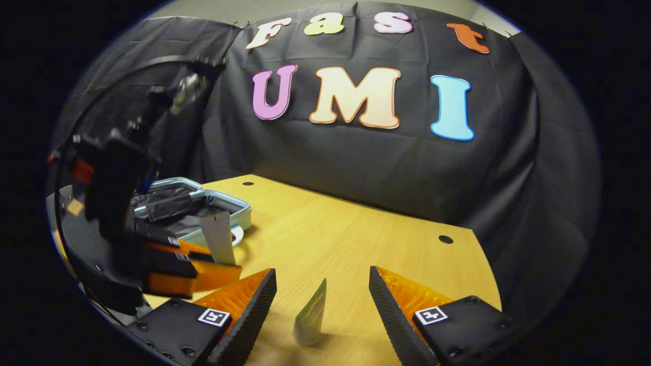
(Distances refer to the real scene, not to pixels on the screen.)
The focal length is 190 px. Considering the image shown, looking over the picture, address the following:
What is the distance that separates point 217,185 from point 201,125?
1.705 ft

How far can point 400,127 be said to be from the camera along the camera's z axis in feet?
2.170

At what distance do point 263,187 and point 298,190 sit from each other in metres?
0.162

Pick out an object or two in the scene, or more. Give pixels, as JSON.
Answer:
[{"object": "larger tube", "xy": [311, 315]}]

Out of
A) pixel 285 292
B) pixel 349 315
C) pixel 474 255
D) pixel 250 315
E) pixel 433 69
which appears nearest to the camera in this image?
pixel 250 315

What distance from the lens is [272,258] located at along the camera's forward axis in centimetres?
38.7

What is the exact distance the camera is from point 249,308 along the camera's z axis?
79mm

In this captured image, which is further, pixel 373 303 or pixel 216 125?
pixel 216 125

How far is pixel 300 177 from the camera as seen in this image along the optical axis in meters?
0.849

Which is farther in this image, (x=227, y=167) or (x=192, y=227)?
(x=227, y=167)

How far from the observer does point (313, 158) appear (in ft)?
2.654

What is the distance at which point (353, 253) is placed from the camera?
43.5 centimetres

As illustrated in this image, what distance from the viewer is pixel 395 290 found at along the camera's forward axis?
0.102m

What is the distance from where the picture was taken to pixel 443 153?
0.617 metres

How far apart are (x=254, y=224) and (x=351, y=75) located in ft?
2.482

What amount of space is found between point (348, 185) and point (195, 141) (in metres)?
0.920

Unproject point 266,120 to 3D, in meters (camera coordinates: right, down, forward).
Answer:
(-0.290, -0.352, 0.837)

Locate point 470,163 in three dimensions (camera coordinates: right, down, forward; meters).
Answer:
(0.579, -0.092, 0.580)
